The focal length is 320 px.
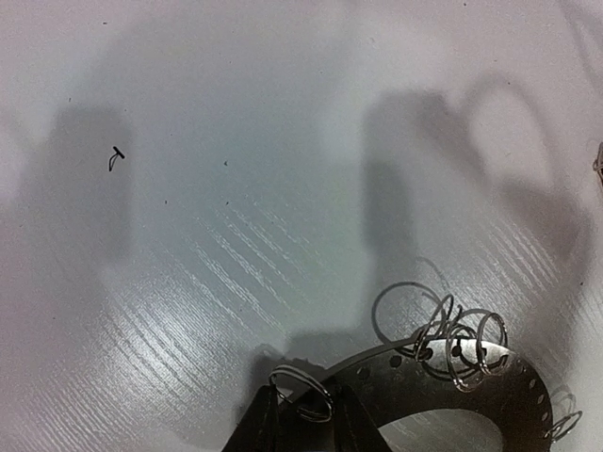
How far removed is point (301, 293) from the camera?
0.098 metres

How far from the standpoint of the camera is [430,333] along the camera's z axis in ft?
0.320

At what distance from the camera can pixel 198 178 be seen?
10.1cm

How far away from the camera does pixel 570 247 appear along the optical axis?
0.103 metres

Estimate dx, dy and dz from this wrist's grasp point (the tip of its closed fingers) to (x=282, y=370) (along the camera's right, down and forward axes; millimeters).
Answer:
(-6, -9, 3)

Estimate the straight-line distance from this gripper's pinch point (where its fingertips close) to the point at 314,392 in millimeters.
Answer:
4

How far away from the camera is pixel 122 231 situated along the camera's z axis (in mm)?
98

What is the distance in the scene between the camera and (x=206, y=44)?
105 mm

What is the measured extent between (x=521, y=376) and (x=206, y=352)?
0.118 m

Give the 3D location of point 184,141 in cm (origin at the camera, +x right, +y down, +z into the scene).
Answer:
(-3.7, -2.9, 10.2)

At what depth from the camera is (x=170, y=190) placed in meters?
0.100

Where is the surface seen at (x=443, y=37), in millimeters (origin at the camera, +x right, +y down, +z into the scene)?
(62, -80, 109)

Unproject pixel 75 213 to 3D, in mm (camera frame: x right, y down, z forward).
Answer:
(-79, -5, 98)

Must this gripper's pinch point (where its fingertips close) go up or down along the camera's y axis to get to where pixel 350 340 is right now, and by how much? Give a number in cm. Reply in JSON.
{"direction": "up", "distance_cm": 1.8}

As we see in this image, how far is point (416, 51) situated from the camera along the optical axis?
108 mm

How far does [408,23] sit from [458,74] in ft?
0.098

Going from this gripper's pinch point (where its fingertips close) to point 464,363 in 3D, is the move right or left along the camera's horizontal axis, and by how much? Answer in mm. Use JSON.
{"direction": "right", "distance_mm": 57}

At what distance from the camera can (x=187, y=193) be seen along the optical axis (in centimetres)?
10.0

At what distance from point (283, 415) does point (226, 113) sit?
10.1 centimetres

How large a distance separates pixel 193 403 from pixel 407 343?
74 millimetres

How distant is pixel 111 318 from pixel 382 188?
10.1 cm
